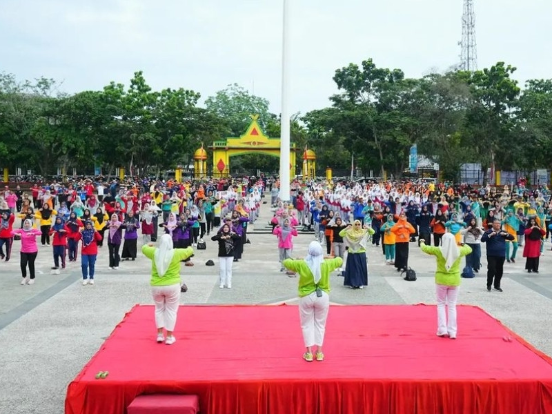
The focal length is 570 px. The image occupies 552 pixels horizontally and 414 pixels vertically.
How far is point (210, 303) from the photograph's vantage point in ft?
36.1

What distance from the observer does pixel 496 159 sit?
4708 cm

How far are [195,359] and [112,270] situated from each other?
8365 mm

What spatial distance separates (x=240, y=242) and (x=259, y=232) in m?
6.99

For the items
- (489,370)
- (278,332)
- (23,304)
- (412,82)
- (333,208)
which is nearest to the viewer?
(489,370)

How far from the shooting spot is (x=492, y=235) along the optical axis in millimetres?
12051

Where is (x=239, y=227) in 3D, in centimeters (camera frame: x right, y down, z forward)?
(-92, 51, 1409)

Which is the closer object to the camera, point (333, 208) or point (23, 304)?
point (23, 304)

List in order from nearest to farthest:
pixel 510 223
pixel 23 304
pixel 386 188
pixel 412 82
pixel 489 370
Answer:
pixel 489 370, pixel 23 304, pixel 510 223, pixel 386 188, pixel 412 82

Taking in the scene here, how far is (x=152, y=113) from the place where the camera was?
4156cm

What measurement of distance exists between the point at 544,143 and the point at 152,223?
116ft

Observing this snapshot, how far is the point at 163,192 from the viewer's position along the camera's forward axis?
2367 cm

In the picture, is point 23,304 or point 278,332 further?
point 23,304

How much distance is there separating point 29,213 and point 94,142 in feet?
89.6

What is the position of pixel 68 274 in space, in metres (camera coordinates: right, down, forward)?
(-5.09, 1.65, 13.98)

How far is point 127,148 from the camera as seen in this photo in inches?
1621

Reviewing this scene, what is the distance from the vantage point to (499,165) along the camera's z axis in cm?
4745

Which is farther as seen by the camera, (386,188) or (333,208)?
(386,188)

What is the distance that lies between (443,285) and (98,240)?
8016 mm

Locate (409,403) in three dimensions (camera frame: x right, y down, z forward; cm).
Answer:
(141, 207, 597)

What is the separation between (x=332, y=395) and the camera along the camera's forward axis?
5.97 m

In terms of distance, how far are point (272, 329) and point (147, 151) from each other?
36.2 metres

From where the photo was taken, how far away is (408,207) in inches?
750
